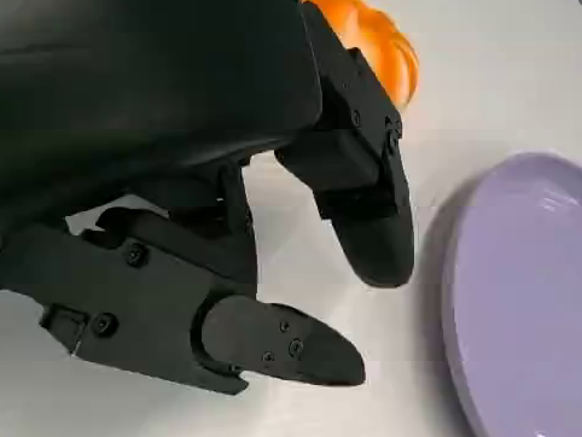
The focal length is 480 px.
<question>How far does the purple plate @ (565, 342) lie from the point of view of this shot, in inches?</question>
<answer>Roughly 9.8 in.</answer>
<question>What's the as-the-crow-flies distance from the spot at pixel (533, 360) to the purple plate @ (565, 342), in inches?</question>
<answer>approx 1.2 in</answer>
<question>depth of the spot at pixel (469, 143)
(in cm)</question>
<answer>Depth: 26.2 cm.</answer>
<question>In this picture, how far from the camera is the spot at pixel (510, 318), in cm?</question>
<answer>I'd say 23.7 cm.</answer>
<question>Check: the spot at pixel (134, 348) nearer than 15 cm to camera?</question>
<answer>Yes</answer>
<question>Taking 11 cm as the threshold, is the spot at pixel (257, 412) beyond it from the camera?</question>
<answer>Yes</answer>
